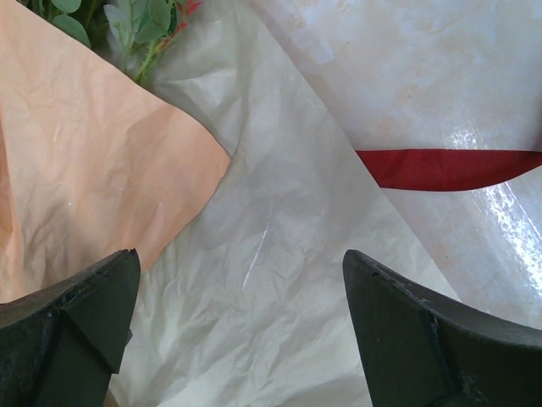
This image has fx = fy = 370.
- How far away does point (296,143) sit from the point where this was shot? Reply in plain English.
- Its depth is about 24.6 centimeters.
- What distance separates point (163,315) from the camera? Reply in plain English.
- Estimated at 28.8 centimeters.
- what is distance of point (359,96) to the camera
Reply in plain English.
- 23.2 centimeters, roughly.
